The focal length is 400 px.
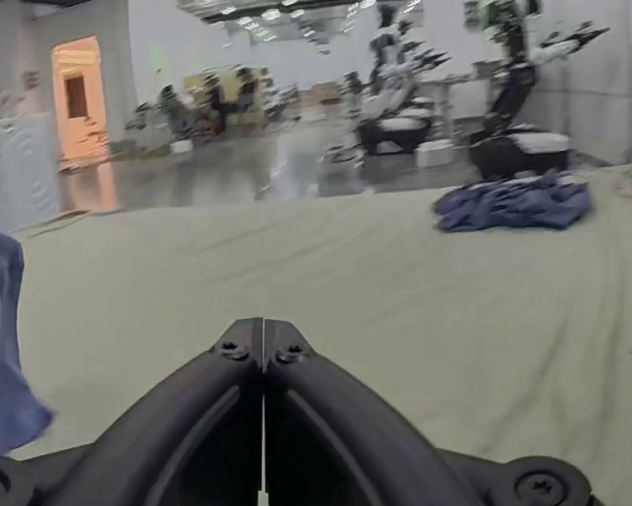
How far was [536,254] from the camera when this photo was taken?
0.62 m

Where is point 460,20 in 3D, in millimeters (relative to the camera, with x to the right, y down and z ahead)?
(2344, -3402, 5241)

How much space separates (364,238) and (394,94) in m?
3.72

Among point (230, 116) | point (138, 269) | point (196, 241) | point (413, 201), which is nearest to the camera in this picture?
point (138, 269)

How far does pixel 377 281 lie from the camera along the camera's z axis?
61.9cm

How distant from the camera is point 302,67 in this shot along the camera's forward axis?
7.07m

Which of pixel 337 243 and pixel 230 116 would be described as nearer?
pixel 337 243

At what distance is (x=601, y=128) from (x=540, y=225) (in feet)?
8.93

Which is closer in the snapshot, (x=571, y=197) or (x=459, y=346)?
(x=459, y=346)

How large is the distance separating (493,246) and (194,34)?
8027mm

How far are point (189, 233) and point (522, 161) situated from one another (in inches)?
88.54

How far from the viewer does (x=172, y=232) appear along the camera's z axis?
0.91 meters

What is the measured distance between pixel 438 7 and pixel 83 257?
6330 millimetres

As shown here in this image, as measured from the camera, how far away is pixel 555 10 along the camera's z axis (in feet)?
9.04

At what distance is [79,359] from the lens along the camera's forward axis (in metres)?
0.45

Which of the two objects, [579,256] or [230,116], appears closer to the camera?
[579,256]

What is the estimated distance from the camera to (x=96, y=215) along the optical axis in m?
1.09

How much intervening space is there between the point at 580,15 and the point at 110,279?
140.54 inches

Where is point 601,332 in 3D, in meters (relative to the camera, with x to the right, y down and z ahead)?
(0.336, 0.112, 0.406)

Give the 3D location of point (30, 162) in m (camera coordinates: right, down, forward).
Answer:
(-2.065, -0.561, 2.377)

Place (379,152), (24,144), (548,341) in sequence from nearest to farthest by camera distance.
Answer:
(548,341) → (24,144) → (379,152)

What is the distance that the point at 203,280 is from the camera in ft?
2.18

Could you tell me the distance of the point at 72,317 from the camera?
541 millimetres
